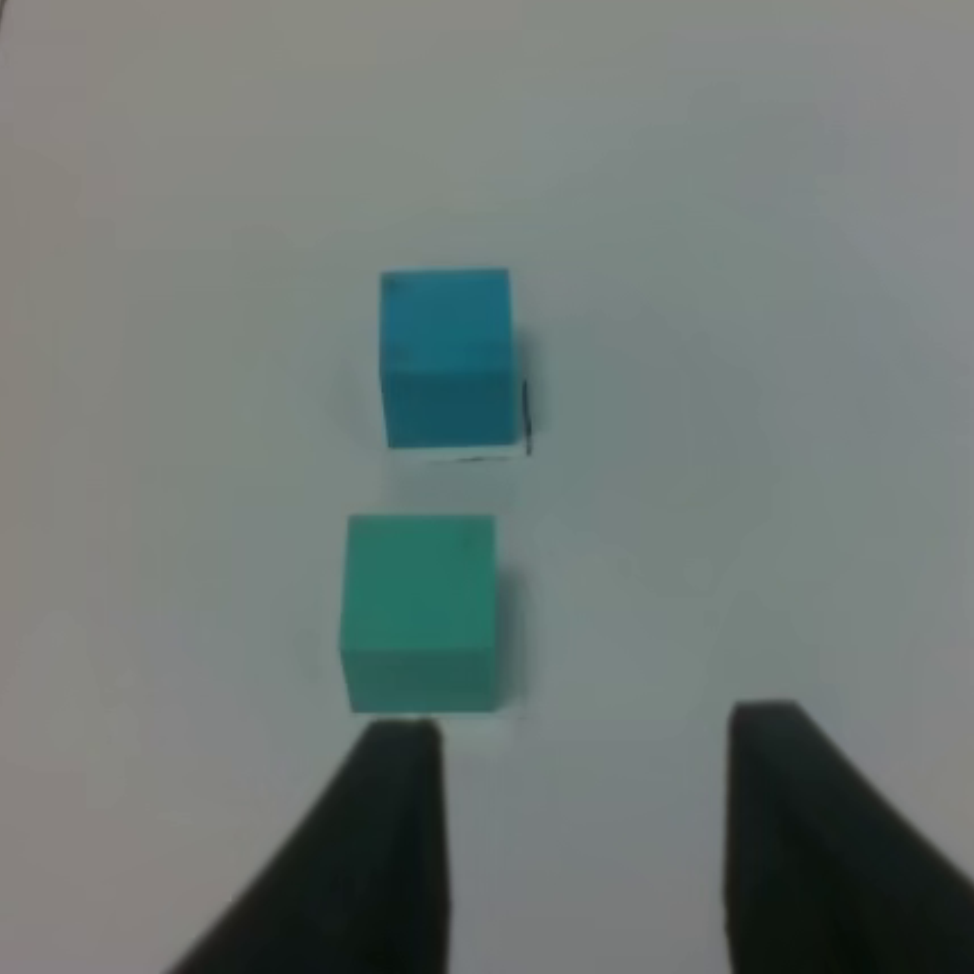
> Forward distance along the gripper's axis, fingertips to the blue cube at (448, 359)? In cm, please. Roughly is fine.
29 centimetres forward.
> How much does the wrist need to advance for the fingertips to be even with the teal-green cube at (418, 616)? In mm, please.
Estimated 215 millimetres.
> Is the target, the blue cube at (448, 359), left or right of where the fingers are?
I'd say left.
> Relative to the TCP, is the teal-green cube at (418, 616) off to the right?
No.
